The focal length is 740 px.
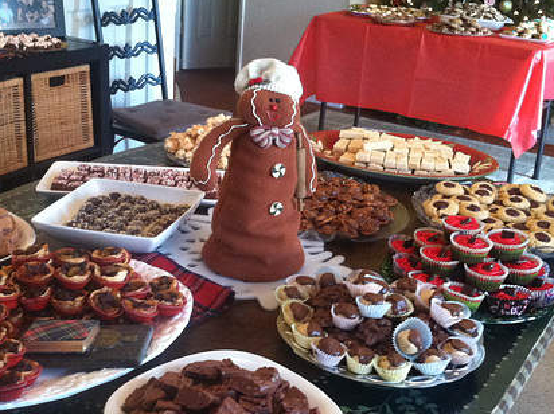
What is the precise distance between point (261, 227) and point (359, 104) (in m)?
2.86

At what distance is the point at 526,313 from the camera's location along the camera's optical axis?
1301 mm

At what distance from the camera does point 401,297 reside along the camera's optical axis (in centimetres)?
117

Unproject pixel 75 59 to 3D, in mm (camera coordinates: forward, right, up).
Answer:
(2912, -797, 584)

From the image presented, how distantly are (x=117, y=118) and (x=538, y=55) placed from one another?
1917mm

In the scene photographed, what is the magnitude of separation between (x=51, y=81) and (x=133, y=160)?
1069mm

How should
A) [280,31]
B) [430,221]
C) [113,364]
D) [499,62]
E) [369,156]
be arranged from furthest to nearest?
[280,31]
[499,62]
[369,156]
[430,221]
[113,364]

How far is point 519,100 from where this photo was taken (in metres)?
3.55

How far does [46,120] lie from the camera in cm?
290

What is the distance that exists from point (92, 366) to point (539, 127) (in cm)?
315

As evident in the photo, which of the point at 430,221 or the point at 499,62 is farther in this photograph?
the point at 499,62

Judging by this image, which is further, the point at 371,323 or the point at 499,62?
the point at 499,62

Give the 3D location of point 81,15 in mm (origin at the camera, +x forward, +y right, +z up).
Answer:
(3377, -897, 879)

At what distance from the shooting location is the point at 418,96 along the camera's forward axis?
3.88 meters

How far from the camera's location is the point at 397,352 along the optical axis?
108cm

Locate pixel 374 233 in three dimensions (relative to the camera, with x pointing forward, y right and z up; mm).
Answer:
(1551, 200, -55)

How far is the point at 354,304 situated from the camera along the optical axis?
1152mm

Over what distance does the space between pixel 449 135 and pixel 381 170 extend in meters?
3.22

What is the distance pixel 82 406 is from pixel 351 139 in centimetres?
128

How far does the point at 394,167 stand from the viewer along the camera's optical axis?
1.92 m

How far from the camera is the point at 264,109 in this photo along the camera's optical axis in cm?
125

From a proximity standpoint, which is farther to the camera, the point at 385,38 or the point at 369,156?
the point at 385,38

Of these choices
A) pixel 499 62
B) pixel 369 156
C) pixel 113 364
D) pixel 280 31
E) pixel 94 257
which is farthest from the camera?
pixel 280 31
